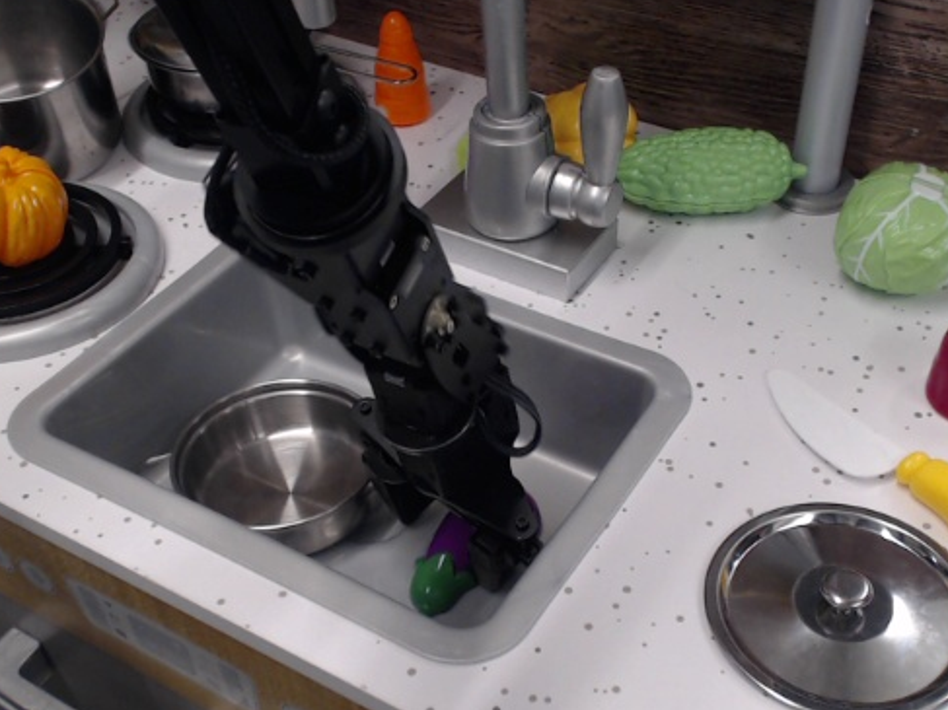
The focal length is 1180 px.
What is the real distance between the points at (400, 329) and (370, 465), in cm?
15.8
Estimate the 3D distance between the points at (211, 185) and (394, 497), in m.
0.221
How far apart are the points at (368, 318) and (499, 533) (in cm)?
14.8
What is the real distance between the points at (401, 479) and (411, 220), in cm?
18.7
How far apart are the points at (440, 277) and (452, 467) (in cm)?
10.6
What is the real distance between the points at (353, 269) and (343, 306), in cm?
2.4
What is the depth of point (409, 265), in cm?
36.5
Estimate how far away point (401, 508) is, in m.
0.548
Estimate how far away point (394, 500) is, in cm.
53.8
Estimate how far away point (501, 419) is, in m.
0.482
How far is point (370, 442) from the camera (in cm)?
52.1
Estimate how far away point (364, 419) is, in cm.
51.1
